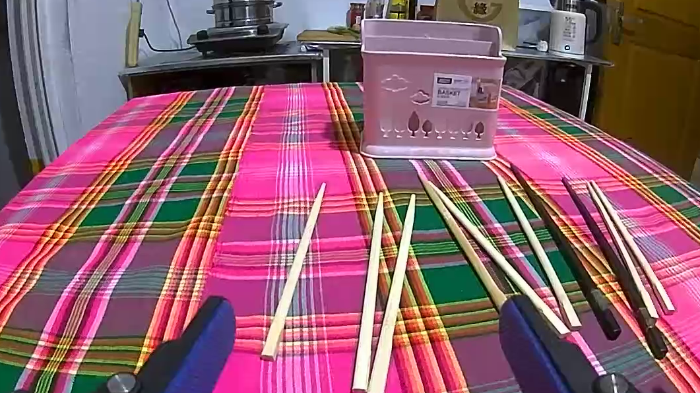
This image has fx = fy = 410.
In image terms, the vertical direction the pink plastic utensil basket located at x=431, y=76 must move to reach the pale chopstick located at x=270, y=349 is down.
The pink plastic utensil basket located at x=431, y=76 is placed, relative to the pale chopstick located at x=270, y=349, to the right in this shot.
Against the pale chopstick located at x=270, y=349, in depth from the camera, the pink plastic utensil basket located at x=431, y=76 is farther.
